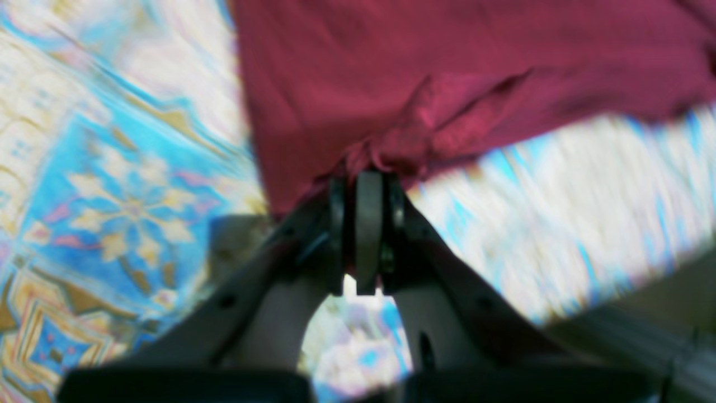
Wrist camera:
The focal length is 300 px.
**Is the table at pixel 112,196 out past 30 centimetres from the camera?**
nope

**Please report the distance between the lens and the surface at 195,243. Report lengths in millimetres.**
Estimated at 170 millimetres.

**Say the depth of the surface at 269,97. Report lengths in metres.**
0.166 metres from the camera.

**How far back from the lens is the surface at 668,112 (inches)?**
Around 8.9 inches.

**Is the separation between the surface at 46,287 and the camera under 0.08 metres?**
nope

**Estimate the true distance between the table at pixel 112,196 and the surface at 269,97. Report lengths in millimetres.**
99 millimetres

